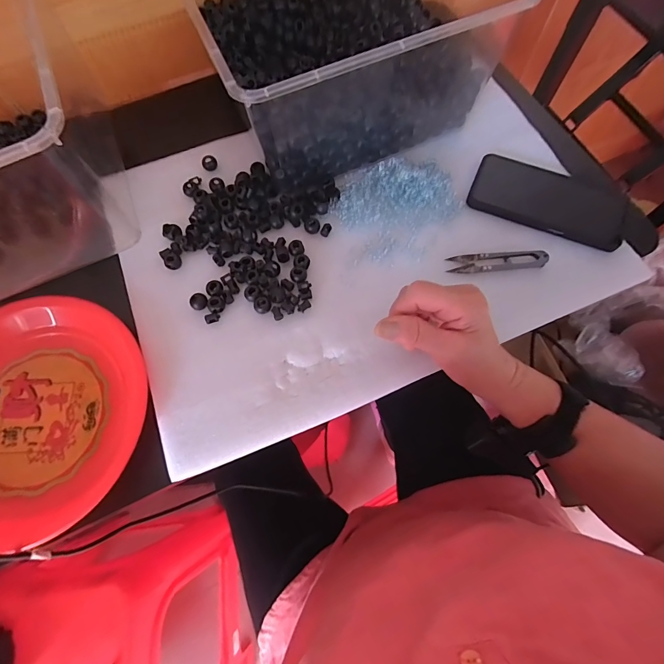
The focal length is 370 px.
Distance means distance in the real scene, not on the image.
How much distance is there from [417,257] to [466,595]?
0.300 meters

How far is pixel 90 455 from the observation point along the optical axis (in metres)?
0.352

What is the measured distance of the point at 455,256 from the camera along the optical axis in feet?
1.306

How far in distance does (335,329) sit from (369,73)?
32.3 cm

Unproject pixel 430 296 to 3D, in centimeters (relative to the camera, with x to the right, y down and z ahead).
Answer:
(8.0, -2.8, 29.9)

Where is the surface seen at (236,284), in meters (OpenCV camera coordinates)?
(-0.102, -0.050, 0.395)

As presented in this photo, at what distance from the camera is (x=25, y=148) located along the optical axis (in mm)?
245

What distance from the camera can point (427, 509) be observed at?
46.4 cm

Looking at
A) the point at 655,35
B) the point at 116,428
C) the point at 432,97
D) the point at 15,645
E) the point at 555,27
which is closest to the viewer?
the point at 116,428

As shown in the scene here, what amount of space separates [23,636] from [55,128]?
2.261 feet

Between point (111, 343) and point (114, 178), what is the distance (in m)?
0.186

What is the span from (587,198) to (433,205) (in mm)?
167

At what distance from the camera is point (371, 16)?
1.475ft

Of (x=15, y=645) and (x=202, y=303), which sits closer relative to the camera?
(x=202, y=303)

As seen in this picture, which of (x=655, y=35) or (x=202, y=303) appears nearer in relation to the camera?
(x=202, y=303)

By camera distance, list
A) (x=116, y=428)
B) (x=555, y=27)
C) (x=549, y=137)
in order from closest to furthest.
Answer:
1. (x=116, y=428)
2. (x=549, y=137)
3. (x=555, y=27)

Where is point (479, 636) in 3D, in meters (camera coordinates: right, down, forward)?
(0.091, 0.189, 0.229)

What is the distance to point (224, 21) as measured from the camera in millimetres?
423

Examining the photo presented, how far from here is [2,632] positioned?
1.693ft

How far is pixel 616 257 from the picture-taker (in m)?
0.392

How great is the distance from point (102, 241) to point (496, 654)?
18.85 inches

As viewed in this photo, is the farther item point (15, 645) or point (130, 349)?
point (15, 645)

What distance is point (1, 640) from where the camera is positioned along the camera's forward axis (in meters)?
0.512
